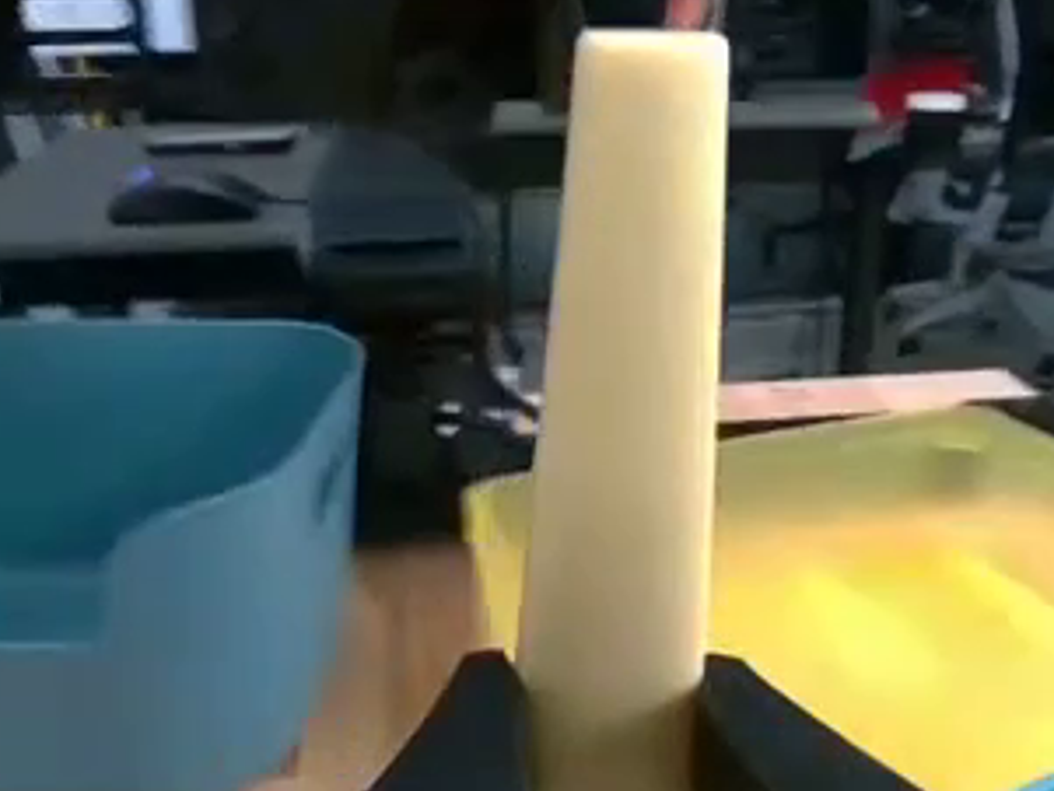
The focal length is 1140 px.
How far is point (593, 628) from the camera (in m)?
0.10
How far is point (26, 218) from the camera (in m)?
0.93
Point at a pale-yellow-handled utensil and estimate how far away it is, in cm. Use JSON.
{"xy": [635, 404], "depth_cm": 9.9}
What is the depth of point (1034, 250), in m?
3.27
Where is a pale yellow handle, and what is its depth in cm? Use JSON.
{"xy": [632, 635], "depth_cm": 9.9}
